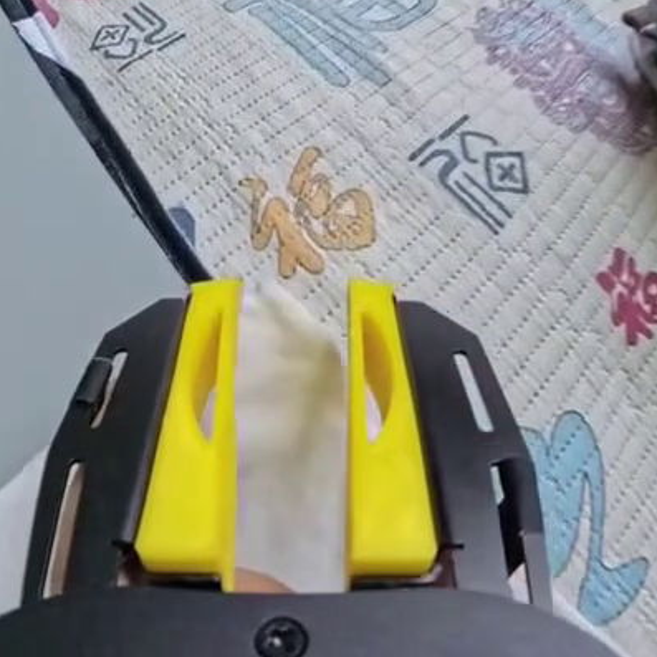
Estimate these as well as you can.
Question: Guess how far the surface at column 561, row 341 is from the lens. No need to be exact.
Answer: 32 cm.

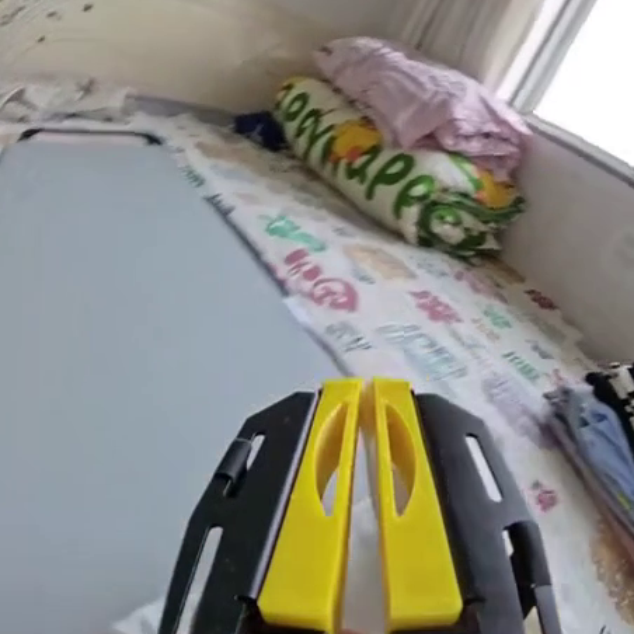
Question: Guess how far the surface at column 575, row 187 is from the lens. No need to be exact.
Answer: 172 cm.

